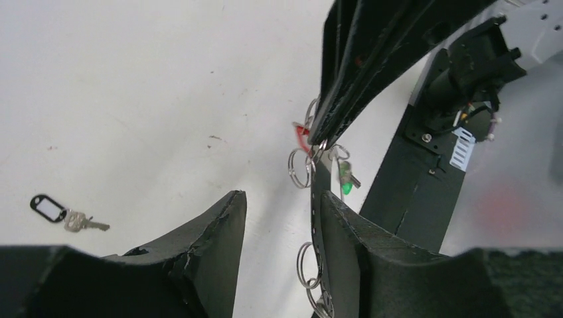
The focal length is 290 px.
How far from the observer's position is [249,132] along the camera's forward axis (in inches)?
16.97

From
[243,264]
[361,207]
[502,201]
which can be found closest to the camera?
[243,264]

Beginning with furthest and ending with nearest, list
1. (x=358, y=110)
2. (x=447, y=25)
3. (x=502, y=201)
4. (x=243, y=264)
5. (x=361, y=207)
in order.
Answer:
(x=502, y=201), (x=361, y=207), (x=243, y=264), (x=358, y=110), (x=447, y=25)

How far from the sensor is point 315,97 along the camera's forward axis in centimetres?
46.3

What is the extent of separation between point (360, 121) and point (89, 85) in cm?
41.4

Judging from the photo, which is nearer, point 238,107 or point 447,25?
point 447,25

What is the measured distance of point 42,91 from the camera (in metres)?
0.410

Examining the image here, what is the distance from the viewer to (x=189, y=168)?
404 mm

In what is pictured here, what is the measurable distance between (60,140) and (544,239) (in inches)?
28.96

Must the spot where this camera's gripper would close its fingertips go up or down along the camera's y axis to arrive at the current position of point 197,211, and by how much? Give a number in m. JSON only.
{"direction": "down", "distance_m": 0.049}

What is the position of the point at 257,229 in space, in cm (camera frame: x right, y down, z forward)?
(-3.8, 9.3, 39.3)

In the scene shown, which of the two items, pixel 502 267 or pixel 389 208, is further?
pixel 389 208

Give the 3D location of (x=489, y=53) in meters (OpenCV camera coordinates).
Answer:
(0.254, -0.134, 0.354)

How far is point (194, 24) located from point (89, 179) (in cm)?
29.1

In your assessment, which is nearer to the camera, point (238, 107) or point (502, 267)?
point (502, 267)

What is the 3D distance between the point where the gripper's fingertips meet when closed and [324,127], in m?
0.045

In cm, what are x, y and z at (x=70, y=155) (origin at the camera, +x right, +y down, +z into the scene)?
(-29.3, -0.8, 38.8)

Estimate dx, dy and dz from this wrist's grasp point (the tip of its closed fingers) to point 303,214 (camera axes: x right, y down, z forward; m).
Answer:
(0.026, 0.056, 0.257)

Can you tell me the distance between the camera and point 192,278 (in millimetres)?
68

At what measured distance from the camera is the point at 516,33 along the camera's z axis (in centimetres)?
33.7

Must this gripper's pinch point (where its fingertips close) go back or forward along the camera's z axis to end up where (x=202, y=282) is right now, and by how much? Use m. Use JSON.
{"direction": "back", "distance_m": 0.074}

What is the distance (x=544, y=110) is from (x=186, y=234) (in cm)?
66.8

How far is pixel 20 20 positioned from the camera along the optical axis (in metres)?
0.439

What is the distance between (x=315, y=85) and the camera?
0.469 metres

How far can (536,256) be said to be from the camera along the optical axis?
0.109 ft

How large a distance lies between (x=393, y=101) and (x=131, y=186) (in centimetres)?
41.8

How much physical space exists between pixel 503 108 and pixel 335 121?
1.671 feet
